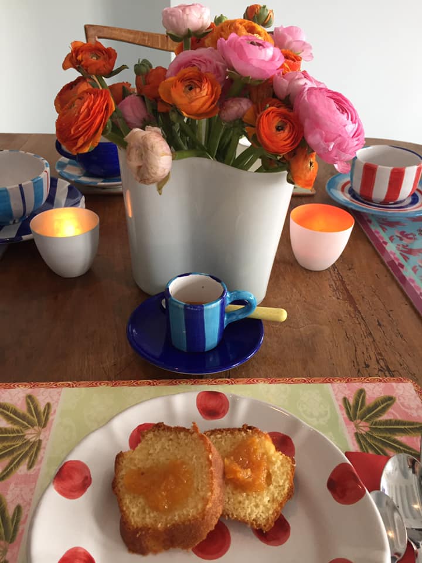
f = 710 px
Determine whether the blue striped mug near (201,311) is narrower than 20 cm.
Yes.
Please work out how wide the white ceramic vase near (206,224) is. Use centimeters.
Around 15.4 cm.
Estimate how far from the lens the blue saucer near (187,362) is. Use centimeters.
Around 65.0 cm.
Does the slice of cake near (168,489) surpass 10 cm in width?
No.
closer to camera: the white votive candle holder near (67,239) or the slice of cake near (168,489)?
The slice of cake.
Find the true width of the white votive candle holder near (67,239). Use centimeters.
Around 7.7 cm.
